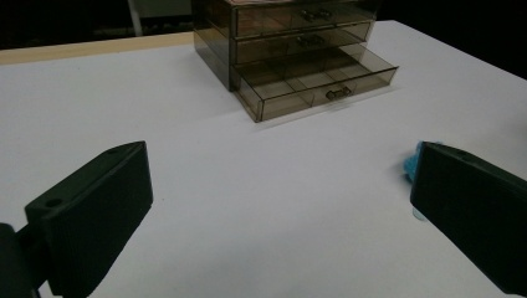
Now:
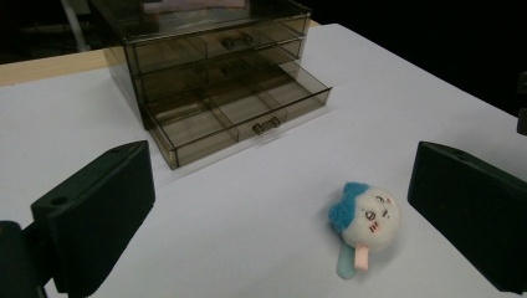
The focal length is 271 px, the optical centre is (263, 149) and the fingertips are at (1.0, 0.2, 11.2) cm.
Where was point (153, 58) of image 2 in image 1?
[249, 24]
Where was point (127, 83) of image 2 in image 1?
[221, 49]
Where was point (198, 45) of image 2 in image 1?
[285, 15]
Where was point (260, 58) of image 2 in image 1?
[331, 37]
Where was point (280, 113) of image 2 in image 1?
[350, 84]
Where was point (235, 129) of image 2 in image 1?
[311, 93]
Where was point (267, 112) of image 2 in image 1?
[340, 81]
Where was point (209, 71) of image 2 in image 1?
[289, 42]
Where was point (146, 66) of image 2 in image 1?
[242, 31]
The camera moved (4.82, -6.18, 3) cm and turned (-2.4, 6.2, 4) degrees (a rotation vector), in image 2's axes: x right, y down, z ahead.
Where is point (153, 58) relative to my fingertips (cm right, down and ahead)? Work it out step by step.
Match in image 1: (249, 24)
Lens distortion: small
With the camera's turn undone = (249, 24) rotated by (2.4, -6.2, -4) degrees = (209, 11)
Disparity in x = 209 - 153 = 56 px
Pixels from centre = 209 - 263 = -54 px
Depth = (focal length * move right - pixels from centre * move ahead) / disparity = (271 * 4.82 - (-54) * 3) / 56 = (1306.22 - (-162)) / 56 = 1468.22 / 56 = 26.2 cm
Right of the camera = (x - centre x) * depth / focal length = (153 - 263) * 26.2 / 271 = -10.6 cm
Down from the camera = (y - centre y) * depth / focal length = (58 - 149) * 26.2 / 271 = -8.8 cm
Offset = (right, down, depth) - fingertips = (-10.6, -8.8, 26.2) - (1.0, 0.2, 11.2) = (-11.6, -9.0, 15.0) cm
Is that point where the fingertips would close? no
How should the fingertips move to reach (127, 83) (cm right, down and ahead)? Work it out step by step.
Match in image 1: (221, 49)
Lens distortion: small
With the camera's turn undone = (221, 49) rotated by (2.4, -6.2, -4) degrees = (182, 38)
Disparity in x = 182 - 127 = 55 px
Pixels from centre = 182 - 263 = -81 px
Depth = (focal length * move right - pixels from centre * move ahead) / disparity = (271 * 4.82 - (-81) * 3) / 55 = (1306.22 - (-243)) / 55 = 1549.22 / 55 = 28.2 cm
Right of the camera ≈ -14.3 cm
Down from the camera ≈ -6.9 cm
Offset = (right, down, depth) - fingertips = (-14.3, -6.9, 28.2) - (1.0, 0.2, 11.2) = (-15.3, -7.1, 17.0) cm
Is that point where the fingertips would close? no
